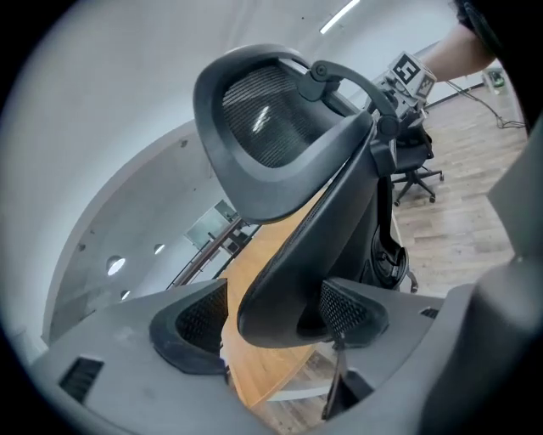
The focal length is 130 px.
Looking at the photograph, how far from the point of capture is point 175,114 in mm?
1017

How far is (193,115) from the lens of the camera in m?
1.10
